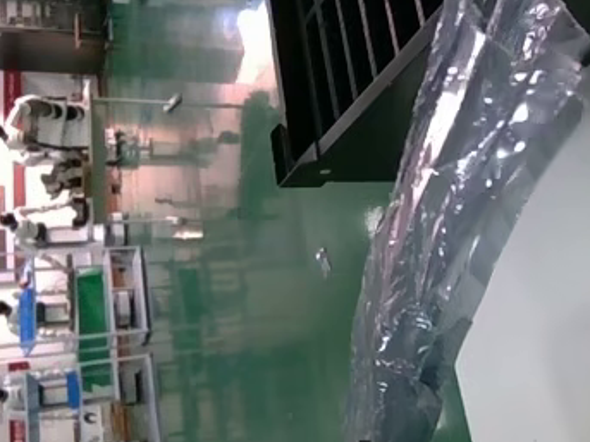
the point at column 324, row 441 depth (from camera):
2968 millimetres
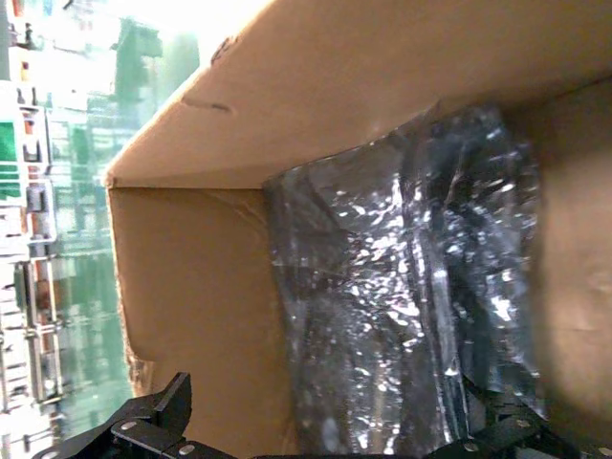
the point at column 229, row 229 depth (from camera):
256 millimetres
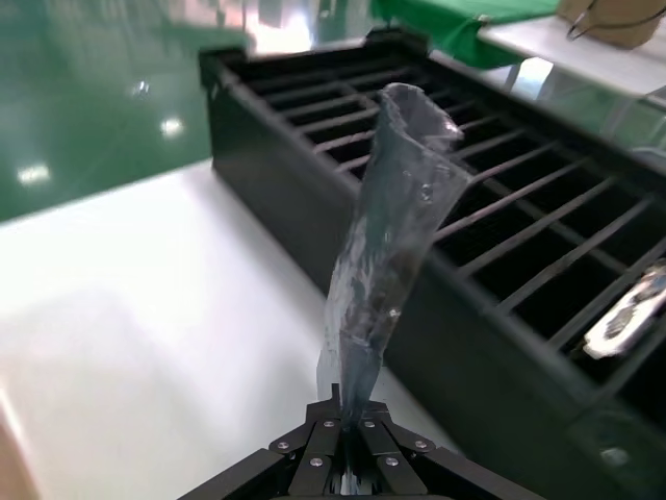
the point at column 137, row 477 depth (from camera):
295 millimetres
